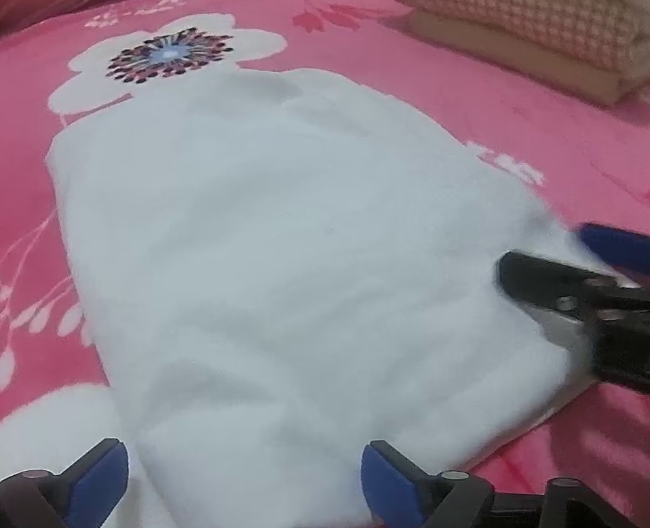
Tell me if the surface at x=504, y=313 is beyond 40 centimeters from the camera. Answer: no
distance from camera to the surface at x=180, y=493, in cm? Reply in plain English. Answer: That's 13.7 centimeters.
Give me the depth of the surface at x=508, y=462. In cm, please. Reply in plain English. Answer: Its depth is about 15.5 centimeters.
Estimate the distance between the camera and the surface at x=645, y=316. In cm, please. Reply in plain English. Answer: I'd estimate 13.3 centimeters.
